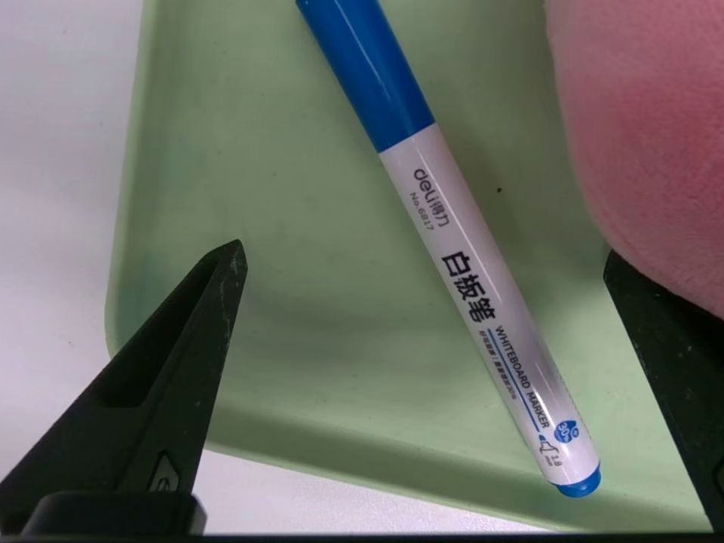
Q1. From this vantage point, how far off is the marker @ <462, 279> in centimetres? No need to be exact.
A1. 12 cm

Q2. Assess if the plush peach @ <719, 151> is at a larger distance from the camera than the green tray @ <266, 225>.
A2. no

Q3. i need the depth for the point at <155, 130>
(in centimetres) No need to be exact.
A3. 12 cm

Q4. Less than 5 cm from the camera: is that where the point at <635, 159> is?
A4. no

Q5. How much farther from the camera is the point at <22, 37> than the point at <58, 474> in centimetres? No need to be exact.
A5. 6 cm

Q6. What's the straight distance from the plush peach @ <719, 151> over to the green tray @ <266, 225> in centimetres? No need to be exact.
A6. 10 cm

